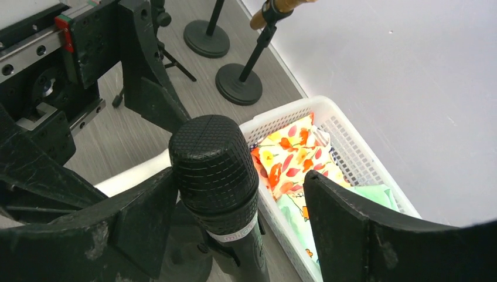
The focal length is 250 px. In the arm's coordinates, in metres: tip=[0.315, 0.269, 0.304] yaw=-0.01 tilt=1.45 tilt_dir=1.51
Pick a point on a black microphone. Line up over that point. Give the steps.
Black microphone: at (214, 173)
Going straight down, the gripper lands at: (240, 174)
Gap right in the image: about -0.022 m
Gap up in the image: about -0.014 m
Image right, in the arm's axes = (cos(yaw), sin(yaw)) = (cos(-0.01), sin(-0.01)) = (1.000, -0.010)
Image up, in the arm's axes = (-sin(yaw), cos(yaw)) = (0.010, 1.000)
Move = gap right * image right + gap up * image up = -0.022 * (1.000, -0.010) + (-0.014) * (0.010, 1.000) = (-0.022, -0.014) m
New position = tip + move = (0.315, 0.269) + (-0.022, -0.014) = (0.293, 0.255) m
Length of the move = sqrt((-0.022)^2 + (-0.014)^2) = 0.026 m
Lined up before moving (within 0.02 m)? 0.026 >= 0.02, so no
